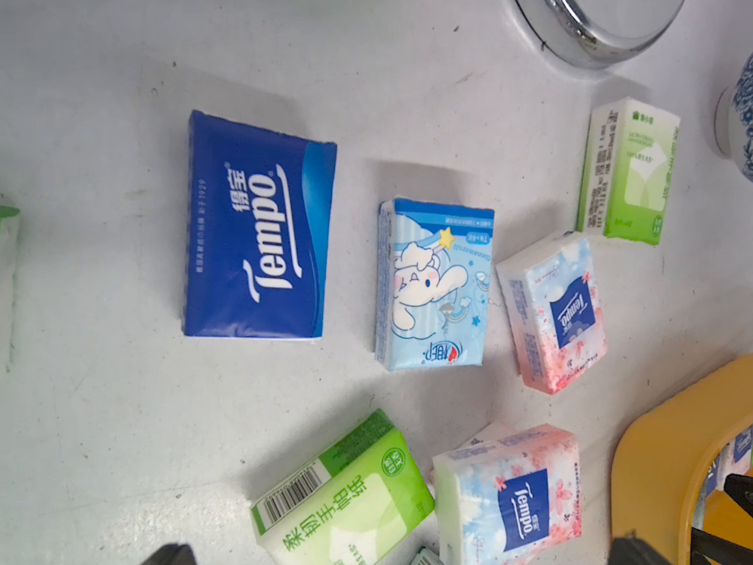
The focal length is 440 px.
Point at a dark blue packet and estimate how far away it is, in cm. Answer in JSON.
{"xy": [261, 175], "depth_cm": 15.7}
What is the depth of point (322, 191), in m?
0.17
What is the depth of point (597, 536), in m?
0.34
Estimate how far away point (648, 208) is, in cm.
26.1
